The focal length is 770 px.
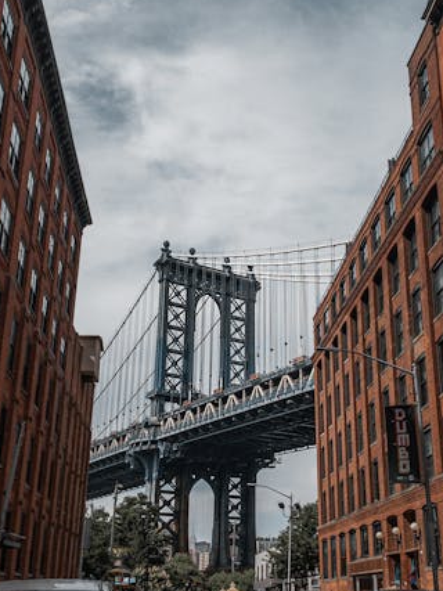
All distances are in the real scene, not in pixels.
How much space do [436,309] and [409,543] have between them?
34.3 ft

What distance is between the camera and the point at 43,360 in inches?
1446

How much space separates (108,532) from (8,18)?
5066 cm

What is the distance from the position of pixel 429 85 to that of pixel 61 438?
2607 cm

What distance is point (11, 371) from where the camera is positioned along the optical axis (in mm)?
30438

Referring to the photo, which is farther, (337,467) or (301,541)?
(301,541)

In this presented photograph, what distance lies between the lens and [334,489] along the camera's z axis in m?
47.8

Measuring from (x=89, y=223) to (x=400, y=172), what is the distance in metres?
20.1

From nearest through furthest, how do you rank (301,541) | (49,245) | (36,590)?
(36,590)
(49,245)
(301,541)

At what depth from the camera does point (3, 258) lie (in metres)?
28.7

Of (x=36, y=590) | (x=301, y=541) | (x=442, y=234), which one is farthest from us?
(x=301, y=541)

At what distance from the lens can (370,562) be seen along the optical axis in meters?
38.3

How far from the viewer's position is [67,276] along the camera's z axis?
4311 centimetres

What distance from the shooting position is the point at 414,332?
33.7 meters

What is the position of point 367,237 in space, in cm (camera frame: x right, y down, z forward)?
(832, -329, 4365)

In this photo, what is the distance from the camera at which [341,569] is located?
44.9 metres

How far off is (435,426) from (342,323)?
59.8ft

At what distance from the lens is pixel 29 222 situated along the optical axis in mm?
33169

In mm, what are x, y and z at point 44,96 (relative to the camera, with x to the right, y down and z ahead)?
(-7964, -8976, 36000)

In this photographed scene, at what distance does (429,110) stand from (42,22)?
1673 centimetres

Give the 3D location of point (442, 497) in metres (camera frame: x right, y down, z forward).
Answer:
(8.45, 7.73, 28.52)

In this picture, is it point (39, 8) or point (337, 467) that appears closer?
point (39, 8)

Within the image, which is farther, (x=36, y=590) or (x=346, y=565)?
(x=346, y=565)
